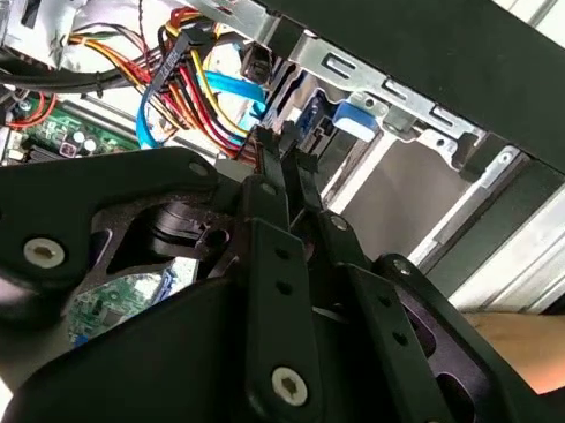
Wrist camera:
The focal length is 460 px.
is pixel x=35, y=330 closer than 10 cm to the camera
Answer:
Yes.
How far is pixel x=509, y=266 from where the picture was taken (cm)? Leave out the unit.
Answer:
45
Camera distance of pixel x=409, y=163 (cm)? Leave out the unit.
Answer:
29
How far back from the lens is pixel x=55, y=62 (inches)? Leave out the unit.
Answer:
10
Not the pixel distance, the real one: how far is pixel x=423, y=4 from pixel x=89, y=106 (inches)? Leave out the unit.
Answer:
10
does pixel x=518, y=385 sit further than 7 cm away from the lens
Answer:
Yes.
